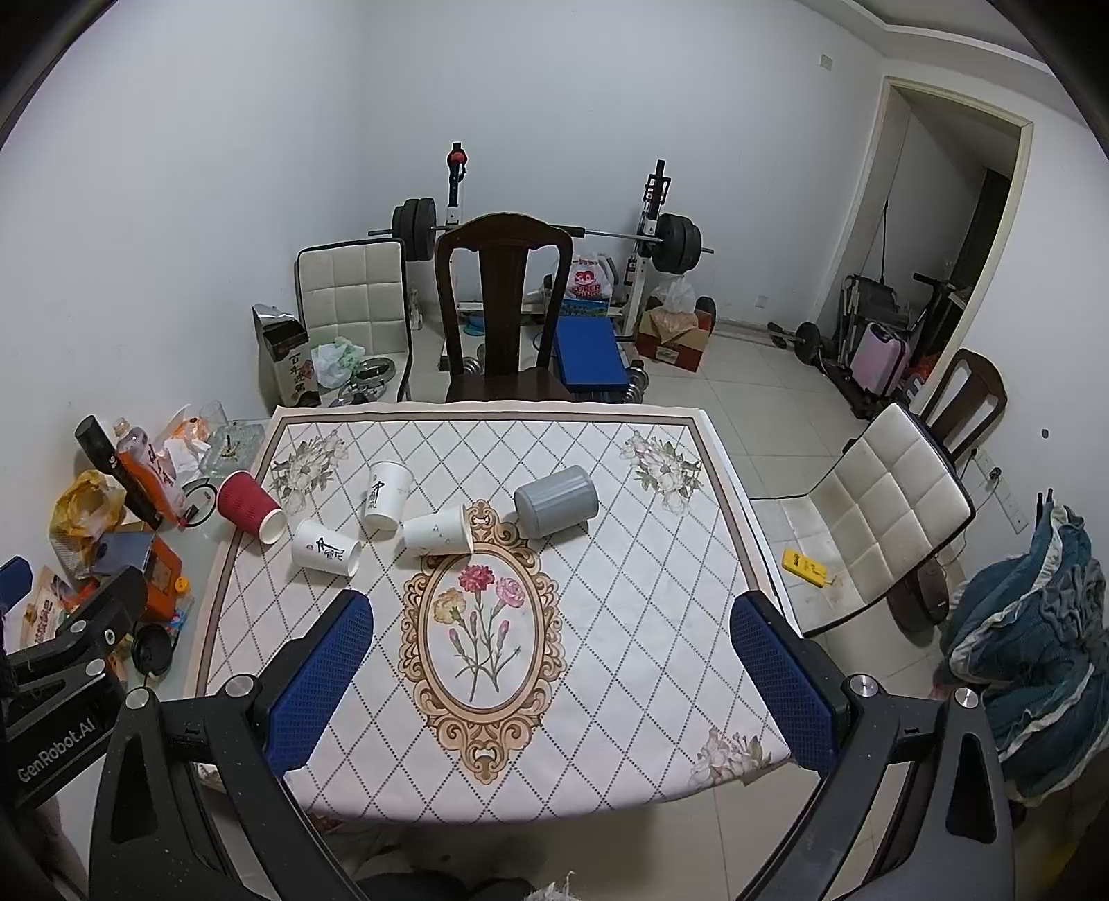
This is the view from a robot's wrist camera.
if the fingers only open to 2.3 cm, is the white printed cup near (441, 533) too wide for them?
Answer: yes
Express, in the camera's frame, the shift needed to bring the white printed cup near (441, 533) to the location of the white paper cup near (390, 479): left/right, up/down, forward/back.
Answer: left by 9.1 cm, then up by 7.1 cm, then forward by 4.7 cm
